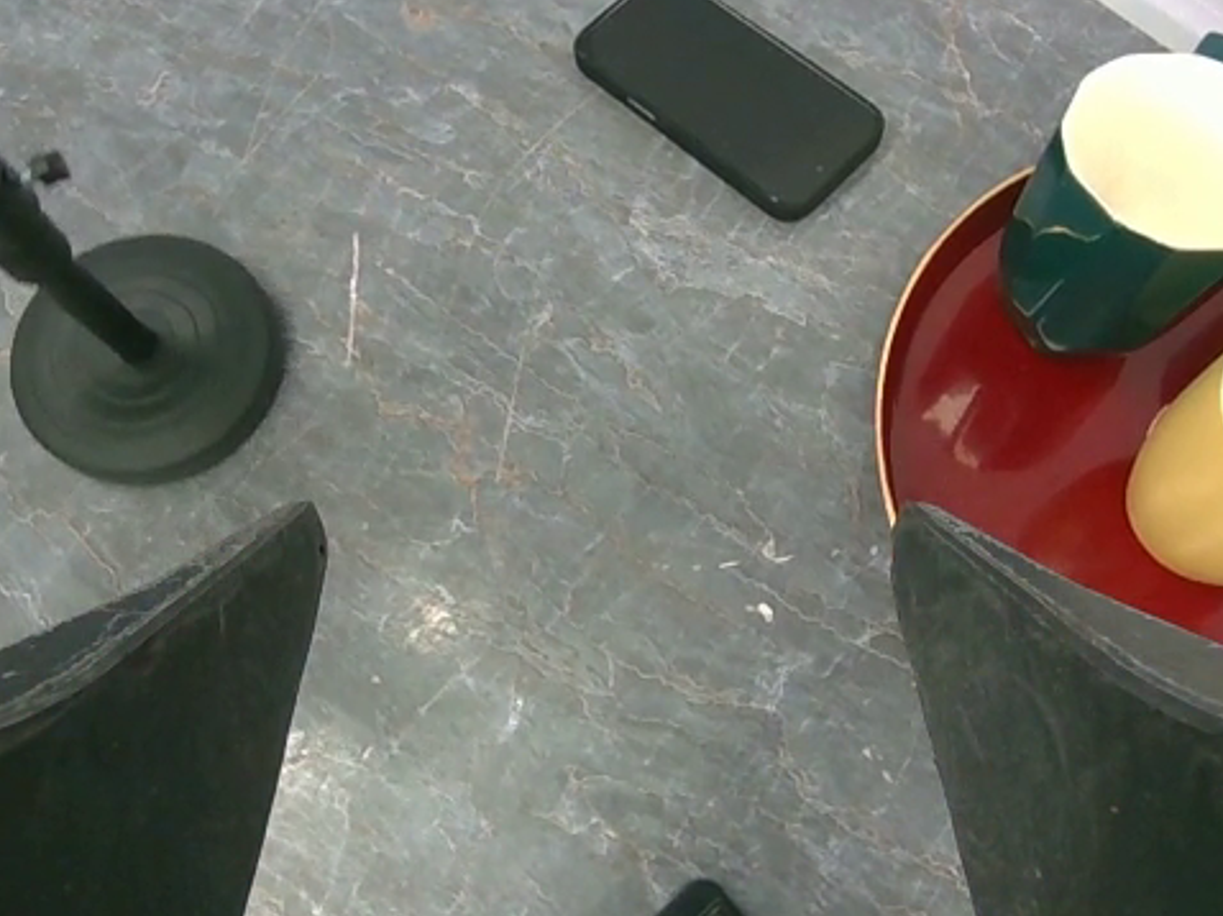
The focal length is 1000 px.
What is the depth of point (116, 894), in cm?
8.8
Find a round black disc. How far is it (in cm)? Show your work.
Location: (159, 420)
Edges: (55, 453), (241, 267)
Span in pixels = √((241 − 55)² + (453 − 267)²) = 263 px
Real span ≈ 11.1 cm
Distance from the camera = focal length × real span / span in pixels = 1000 × 11.1 / 263 = 42.2 cm
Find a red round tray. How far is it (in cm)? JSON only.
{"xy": [1014, 438], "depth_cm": 41.9}
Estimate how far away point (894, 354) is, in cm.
41.7
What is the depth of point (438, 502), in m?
0.421
